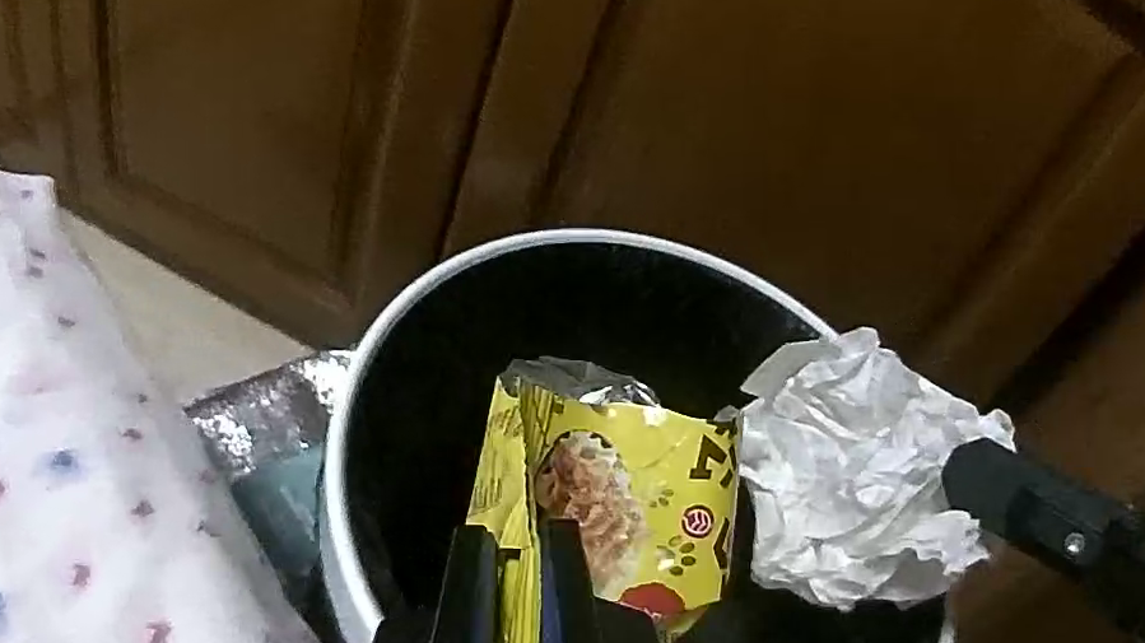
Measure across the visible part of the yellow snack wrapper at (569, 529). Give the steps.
Physical size ≈ 4.6 cm
Endpoints: (469, 509), (728, 563)
Size in pixels = √((728 - 469)² + (563 - 509)²) = 265 px
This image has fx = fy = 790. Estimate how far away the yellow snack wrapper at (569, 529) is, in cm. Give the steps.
Distance = focal length · physical size / size in pixels = 790 · 4.6 / 265 = 13.7 cm
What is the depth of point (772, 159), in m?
0.491
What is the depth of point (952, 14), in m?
0.376
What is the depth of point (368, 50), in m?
0.548
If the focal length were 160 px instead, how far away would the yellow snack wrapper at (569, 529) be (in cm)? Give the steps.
Distance = focal length · physical size / size in pixels = 160 · 4.6 / 265 = 2.8 cm
